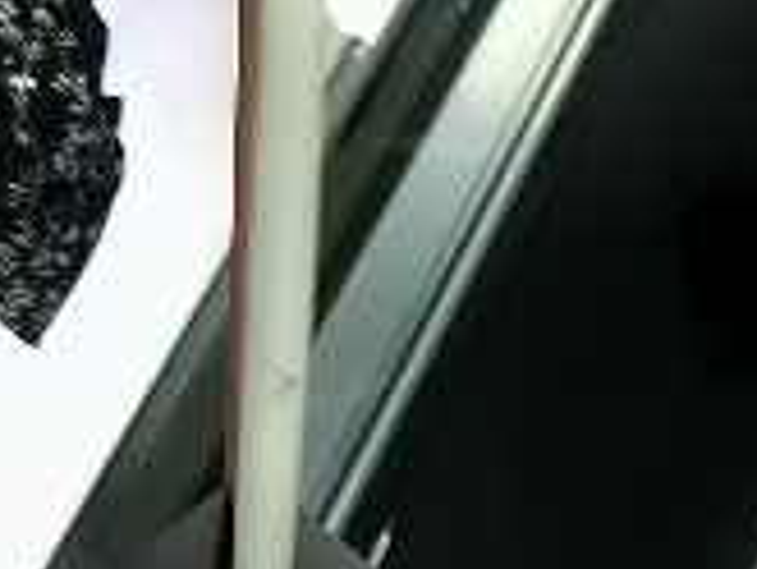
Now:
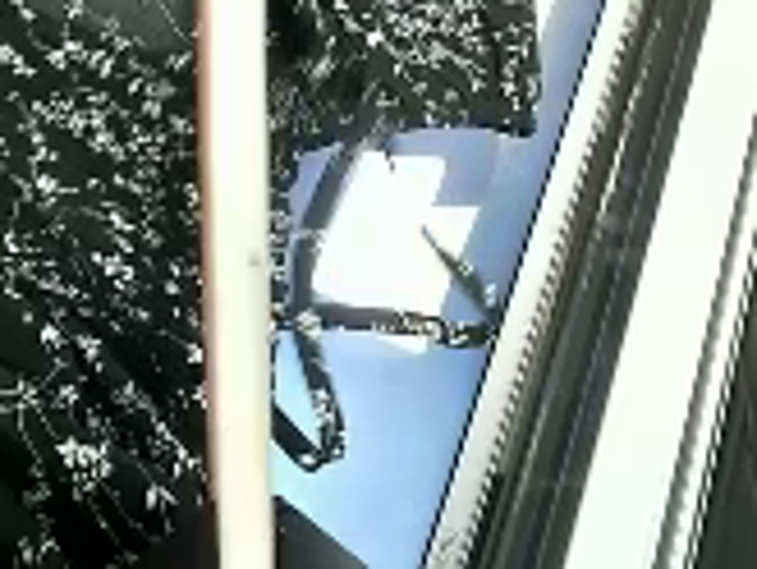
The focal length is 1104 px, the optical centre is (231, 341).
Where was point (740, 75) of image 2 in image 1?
out of view
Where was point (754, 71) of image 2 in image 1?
out of view
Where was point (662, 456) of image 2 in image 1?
out of view
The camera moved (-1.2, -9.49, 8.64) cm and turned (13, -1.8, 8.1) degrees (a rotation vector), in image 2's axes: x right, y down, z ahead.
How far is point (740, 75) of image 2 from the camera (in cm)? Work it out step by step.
Match in image 1: out of view, so can't triangulate
Depth by eye: about 43.0 cm
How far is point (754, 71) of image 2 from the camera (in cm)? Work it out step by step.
Match in image 1: out of view, so can't triangulate
Depth by eye: about 43.2 cm
